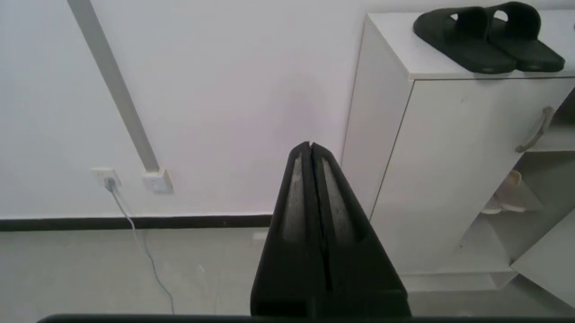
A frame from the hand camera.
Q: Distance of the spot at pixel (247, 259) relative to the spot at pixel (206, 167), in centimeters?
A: 39.0 centimeters.
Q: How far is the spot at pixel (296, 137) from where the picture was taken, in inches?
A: 34.8 inches.
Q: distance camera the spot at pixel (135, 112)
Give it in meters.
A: 0.803 meters.
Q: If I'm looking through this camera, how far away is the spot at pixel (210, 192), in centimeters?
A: 105.4 centimeters.
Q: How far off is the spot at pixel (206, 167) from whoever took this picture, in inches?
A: 38.0 inches.
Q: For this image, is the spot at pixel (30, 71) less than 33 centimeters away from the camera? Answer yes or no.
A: No.
